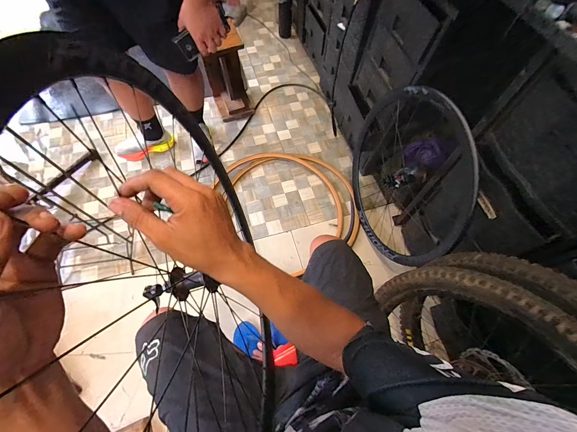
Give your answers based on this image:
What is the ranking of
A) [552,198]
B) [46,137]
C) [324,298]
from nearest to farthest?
[324,298] < [552,198] < [46,137]

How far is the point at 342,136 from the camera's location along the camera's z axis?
59.43 inches

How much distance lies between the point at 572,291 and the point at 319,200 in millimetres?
919

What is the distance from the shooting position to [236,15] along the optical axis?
1.93 m

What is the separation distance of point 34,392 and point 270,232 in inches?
41.20

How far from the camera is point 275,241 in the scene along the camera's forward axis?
1.23 m

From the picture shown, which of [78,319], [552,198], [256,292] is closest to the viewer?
[256,292]

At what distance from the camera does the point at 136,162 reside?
1364 mm

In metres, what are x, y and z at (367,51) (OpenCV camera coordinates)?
(0.330, -0.688, 1.138)

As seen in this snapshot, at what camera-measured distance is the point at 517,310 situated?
558mm

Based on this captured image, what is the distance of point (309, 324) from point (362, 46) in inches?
47.84

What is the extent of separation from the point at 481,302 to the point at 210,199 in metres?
0.65

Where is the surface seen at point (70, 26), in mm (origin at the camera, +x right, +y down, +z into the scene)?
(-657, -572, 826)

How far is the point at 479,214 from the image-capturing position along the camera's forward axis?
75.1 centimetres

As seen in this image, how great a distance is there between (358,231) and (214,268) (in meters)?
1.03

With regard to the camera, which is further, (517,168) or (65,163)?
(65,163)

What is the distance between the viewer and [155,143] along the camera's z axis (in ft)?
4.45

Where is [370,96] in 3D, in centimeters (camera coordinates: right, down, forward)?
(36.2, -53.0, 120.8)

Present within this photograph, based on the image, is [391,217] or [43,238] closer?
[43,238]

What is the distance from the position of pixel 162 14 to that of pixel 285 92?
3.062ft

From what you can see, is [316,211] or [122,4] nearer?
[122,4]

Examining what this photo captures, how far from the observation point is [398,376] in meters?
0.30

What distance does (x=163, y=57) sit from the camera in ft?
3.05
